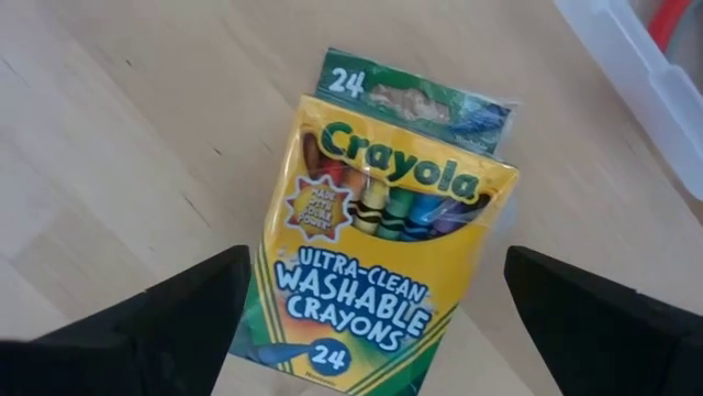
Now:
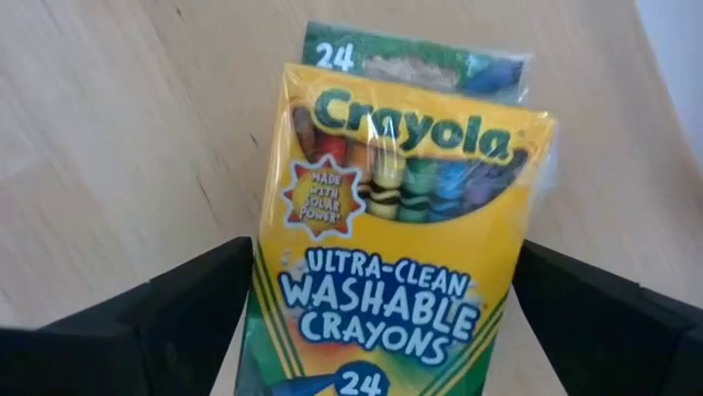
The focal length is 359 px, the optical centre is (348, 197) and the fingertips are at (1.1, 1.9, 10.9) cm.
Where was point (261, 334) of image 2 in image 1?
[256, 309]
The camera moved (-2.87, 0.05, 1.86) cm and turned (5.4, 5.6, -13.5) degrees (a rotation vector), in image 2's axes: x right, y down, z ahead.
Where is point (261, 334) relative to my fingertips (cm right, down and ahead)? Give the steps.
Same point in image 1: (256, 309)
Lens distortion: small
Corrected for the turn = (256, 309) rotated by (-5.4, -5.6, 13.5) degrees = (184, 321)
Shift in x = 184 - 261 = -77 px
Pixels from centre = 184 - 348 = -164 px
Depth = (focal length · move right - pixels from centre · move ahead) / shift = (359 · (-2.87) - (-164) · 1.86) / (-77) = (-1030.33 - (-305.04)) / (-77) = -725.29 / (-77) = 9.4 cm
Right of the camera = (x - centre x) · depth / focal length = (261 - 348) · 9.4 / 359 = -2.3 cm
Down from the camera = (y - centre y) · depth / focal length = (334 - 197) · 9.4 / 359 = 3.6 cm
Offset = (right, down, depth) - fingertips = (-2.3, 3.6, 9.4) - (1.1, 1.9, 10.9) = (-3.4, 1.7, -1.5) cm
Would the fingertips close on that exact spot? maybe
